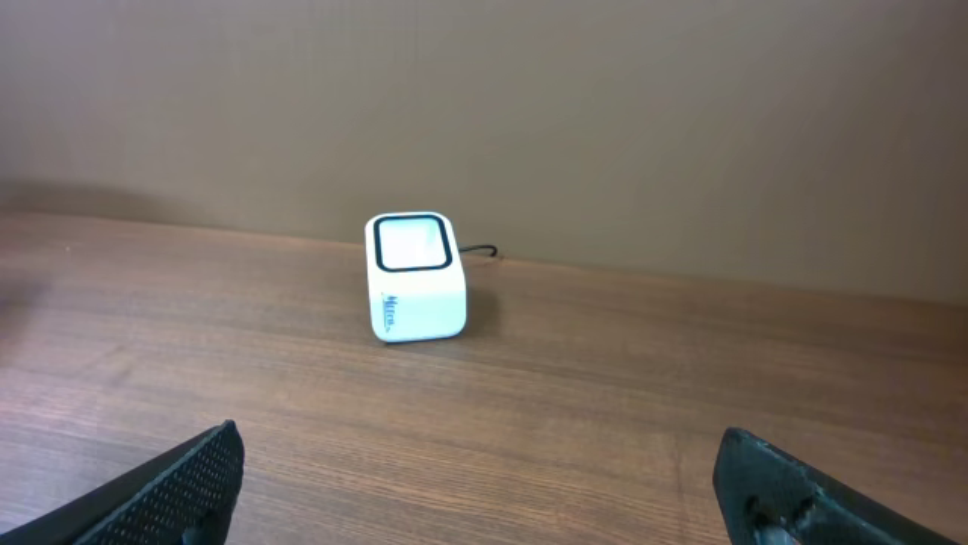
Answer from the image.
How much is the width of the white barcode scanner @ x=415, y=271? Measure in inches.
3.5 inches
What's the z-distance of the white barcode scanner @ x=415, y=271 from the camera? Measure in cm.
46.5 centimeters
